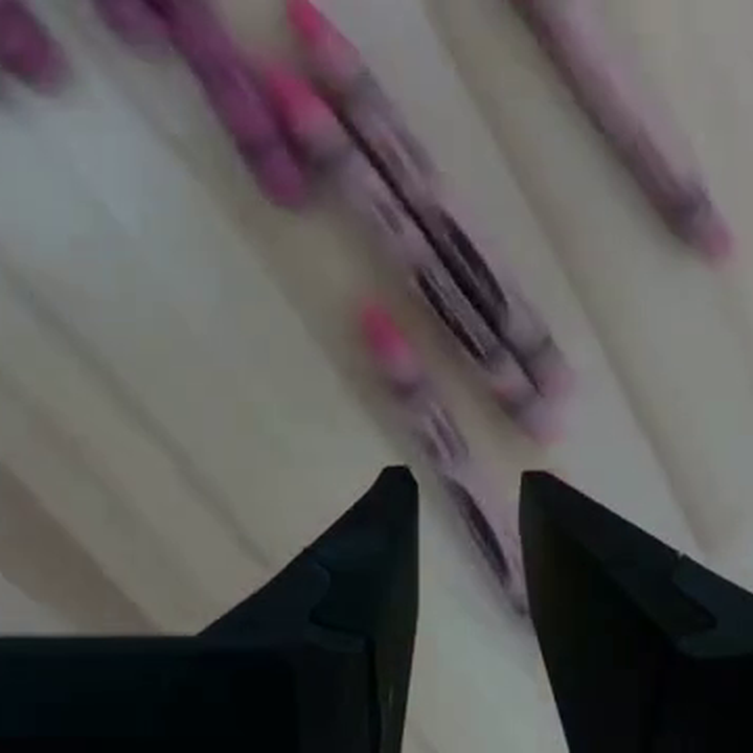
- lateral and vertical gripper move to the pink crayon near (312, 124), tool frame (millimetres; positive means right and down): -29, -55
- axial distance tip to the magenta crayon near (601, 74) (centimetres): 5.2
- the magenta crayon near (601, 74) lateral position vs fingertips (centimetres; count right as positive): +2.7
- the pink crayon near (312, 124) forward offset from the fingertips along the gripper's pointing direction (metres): 0.040
